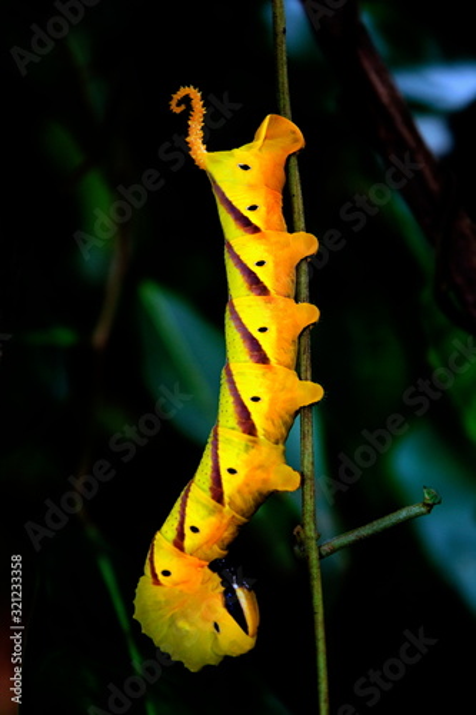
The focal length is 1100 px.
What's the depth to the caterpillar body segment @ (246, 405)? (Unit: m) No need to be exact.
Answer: I'd say 0.21 m.
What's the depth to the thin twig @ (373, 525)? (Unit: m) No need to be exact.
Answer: I'd say 0.18 m.
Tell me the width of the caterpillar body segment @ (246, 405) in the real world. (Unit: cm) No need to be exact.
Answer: It's about 2 cm across.
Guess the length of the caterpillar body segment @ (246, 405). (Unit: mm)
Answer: Estimated 105 mm.
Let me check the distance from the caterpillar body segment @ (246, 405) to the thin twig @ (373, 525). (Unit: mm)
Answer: approx 37 mm
